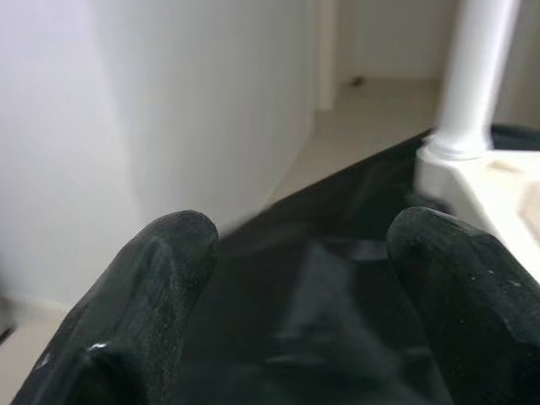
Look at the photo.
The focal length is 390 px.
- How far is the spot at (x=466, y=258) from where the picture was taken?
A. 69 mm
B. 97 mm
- A. 69 mm
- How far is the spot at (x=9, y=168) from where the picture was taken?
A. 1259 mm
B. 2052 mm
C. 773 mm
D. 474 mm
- C. 773 mm
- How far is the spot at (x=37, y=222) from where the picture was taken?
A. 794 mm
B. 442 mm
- A. 794 mm
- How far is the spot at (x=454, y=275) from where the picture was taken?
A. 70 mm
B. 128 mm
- A. 70 mm
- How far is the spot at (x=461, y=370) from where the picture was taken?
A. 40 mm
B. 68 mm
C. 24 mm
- B. 68 mm
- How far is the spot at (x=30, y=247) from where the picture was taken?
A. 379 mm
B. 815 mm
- B. 815 mm
